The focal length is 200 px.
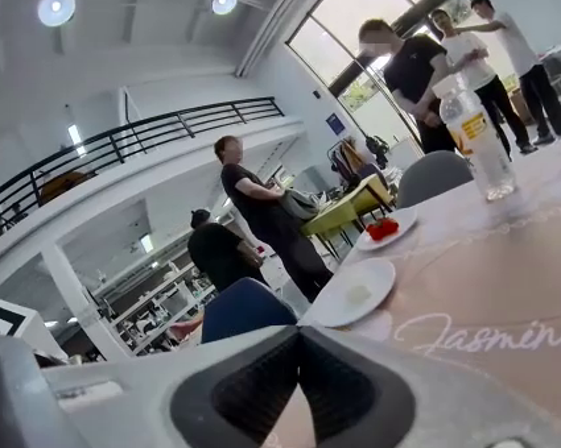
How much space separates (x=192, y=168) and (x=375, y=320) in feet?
10.41

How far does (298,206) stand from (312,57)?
3.96 m

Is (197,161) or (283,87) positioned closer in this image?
(197,161)

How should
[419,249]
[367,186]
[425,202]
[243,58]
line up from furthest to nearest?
[243,58], [367,186], [425,202], [419,249]

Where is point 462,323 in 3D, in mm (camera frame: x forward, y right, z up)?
(125, 160, -90)

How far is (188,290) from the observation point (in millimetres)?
2397

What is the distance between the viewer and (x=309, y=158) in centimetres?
467.1

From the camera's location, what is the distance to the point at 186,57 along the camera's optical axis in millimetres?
3565

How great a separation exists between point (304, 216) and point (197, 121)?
3023 millimetres

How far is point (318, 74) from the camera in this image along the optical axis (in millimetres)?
3680

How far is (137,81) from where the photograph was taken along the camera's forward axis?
9.712 ft

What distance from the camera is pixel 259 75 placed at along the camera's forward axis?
437.6 centimetres

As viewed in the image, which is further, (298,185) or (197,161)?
(298,185)

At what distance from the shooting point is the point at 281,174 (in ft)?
17.31

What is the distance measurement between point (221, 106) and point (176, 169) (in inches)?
74.59

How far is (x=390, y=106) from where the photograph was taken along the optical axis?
317.9 centimetres

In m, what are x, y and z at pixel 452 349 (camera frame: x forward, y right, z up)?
(0.114, 0.140, -0.106)

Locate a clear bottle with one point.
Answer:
[475, 139]
